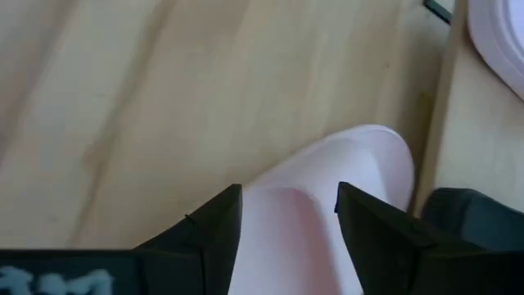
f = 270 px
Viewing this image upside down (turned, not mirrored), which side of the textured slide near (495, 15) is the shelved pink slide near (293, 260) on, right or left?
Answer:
right
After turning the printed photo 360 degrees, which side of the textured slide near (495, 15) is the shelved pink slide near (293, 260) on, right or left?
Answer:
left
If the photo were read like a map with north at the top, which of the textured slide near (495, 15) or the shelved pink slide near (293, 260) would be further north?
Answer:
the textured slide
